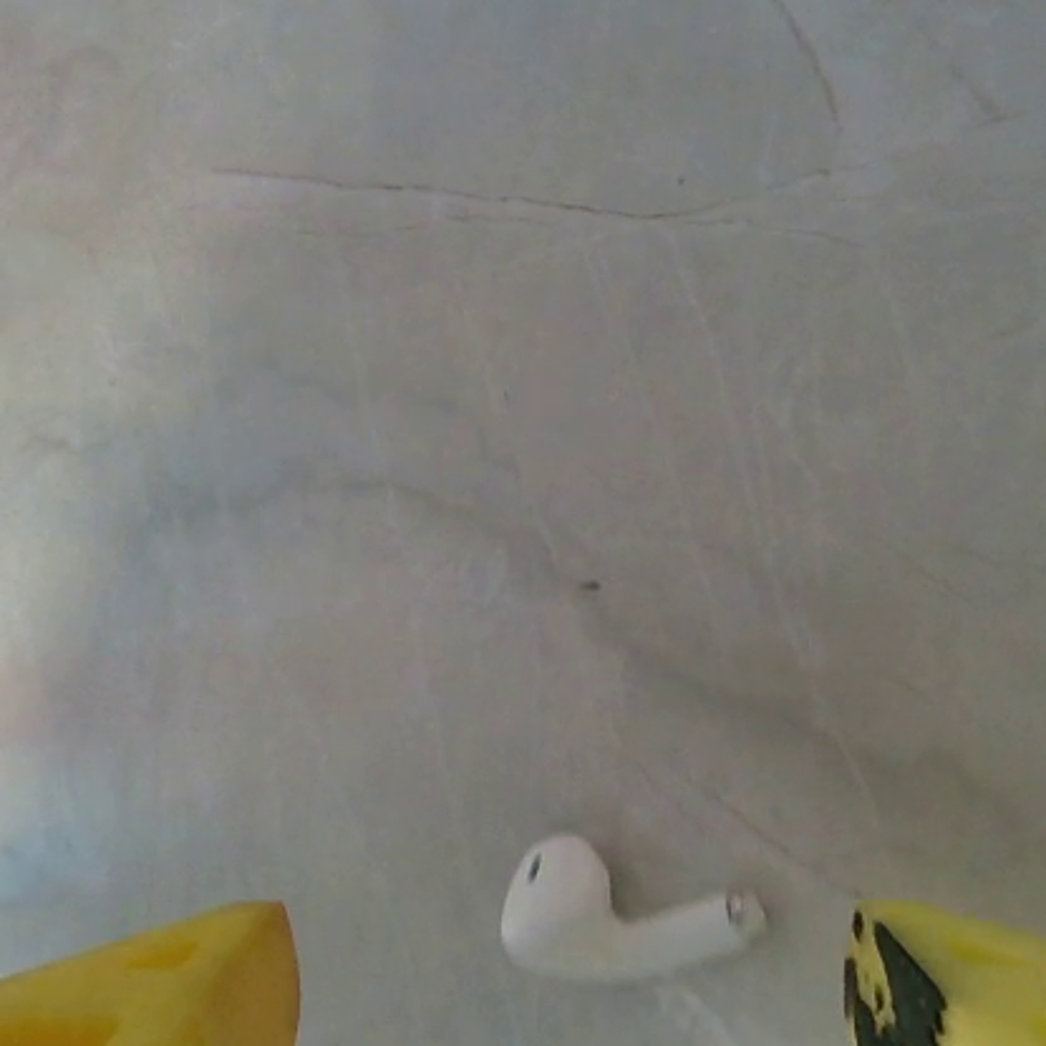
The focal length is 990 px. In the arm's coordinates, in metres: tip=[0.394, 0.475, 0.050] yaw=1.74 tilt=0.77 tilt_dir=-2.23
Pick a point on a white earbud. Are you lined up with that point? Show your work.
White earbud: pixel (601, 911)
Where the gripper would land if it went straight down: (709, 889)
Error right in the image ≈ -0.015 m
Error up in the image ≈ -0.005 m
Image right, in the arm's axes = (cos(yaw), sin(yaw)) = (cos(1.74), sin(1.74)) = (-0.168, 0.986)
Image up, in the arm's axes = (-sin(yaw), cos(yaw)) = (-0.986, -0.168)
Move = error right × image right + error up × image up = -0.015 × (-0.168, 0.986) + (-0.005) × (-0.986, -0.168) = (0.007, -0.014) m
Target = tip + move = (0.394, 0.475) + (0.007, -0.014) = (0.401, 0.461) m
Length of the move = √(0.007² + (-0.014)²) = 0.016 m
Lined up (within 0.02 m)? 0.016 < 0.02, so yes
